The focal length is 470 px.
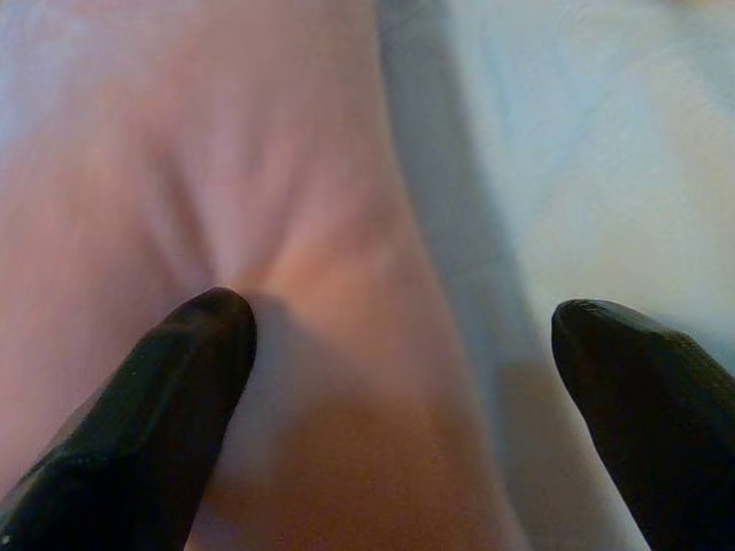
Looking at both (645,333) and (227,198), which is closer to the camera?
(645,333)

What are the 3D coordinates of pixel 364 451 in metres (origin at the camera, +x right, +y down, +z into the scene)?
(0.000, 0.036, 0.093)

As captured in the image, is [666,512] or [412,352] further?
[412,352]

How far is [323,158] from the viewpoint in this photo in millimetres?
110

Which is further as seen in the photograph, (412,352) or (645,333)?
(412,352)

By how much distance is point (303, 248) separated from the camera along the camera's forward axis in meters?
0.109

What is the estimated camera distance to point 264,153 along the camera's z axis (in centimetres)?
10.9

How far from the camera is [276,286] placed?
0.105 meters

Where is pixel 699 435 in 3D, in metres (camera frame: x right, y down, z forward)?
(0.044, 0.021, 0.061)

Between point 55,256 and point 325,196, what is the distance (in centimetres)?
5.9

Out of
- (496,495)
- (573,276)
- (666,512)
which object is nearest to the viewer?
(666,512)

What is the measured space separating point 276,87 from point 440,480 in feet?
0.300

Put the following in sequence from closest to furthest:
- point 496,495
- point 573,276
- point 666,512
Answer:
1. point 666,512
2. point 496,495
3. point 573,276

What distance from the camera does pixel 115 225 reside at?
10.0 cm

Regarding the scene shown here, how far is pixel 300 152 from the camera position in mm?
109

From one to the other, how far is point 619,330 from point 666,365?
12 mm

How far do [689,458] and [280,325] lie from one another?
0.241ft

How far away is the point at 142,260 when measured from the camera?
0.316ft

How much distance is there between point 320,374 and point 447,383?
2.7 centimetres

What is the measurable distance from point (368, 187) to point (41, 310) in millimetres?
75

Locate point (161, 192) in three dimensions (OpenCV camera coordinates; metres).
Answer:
(-0.044, -0.017, 0.101)

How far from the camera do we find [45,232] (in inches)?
3.87

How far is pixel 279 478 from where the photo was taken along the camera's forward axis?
0.296 feet
